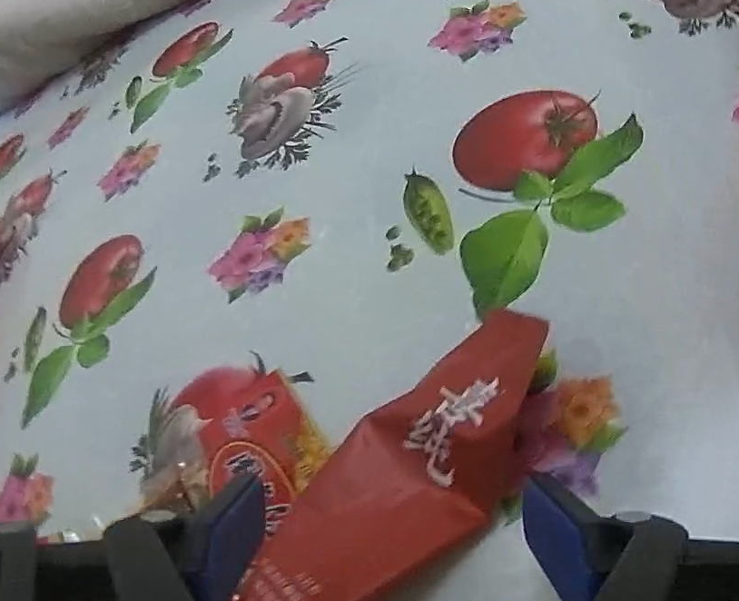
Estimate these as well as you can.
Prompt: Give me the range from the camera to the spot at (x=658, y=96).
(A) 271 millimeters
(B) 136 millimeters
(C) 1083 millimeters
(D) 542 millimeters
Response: A

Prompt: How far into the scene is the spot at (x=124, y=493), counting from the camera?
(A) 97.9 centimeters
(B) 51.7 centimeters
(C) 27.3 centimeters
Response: C

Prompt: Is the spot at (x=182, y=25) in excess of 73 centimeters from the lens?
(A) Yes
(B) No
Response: B

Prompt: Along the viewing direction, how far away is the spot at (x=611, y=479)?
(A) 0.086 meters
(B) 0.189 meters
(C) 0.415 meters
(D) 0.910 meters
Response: B

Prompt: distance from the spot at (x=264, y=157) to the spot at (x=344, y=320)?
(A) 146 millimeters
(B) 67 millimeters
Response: A

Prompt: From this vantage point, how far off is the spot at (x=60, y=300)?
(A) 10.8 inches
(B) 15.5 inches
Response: B

